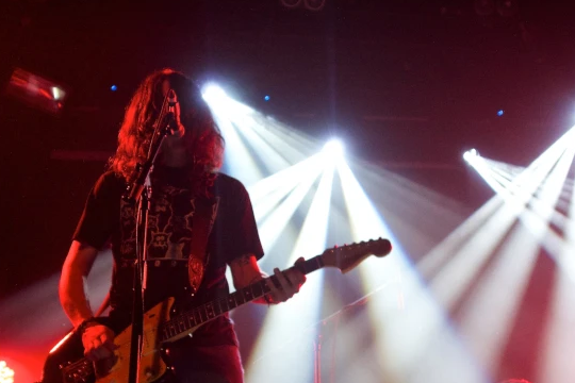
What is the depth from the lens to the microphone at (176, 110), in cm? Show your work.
Edge pixels: (173, 89), (179, 135)
Actual size across the view ~ 15.6 cm
Apparent size = sqrt((179 - 173)**2 + (135 - 89)**2) = 46 px
Focal length ~ 680 px
Depth = focal length * actual size / apparent size = 680 * 15.6 / 46 = 230.6 cm
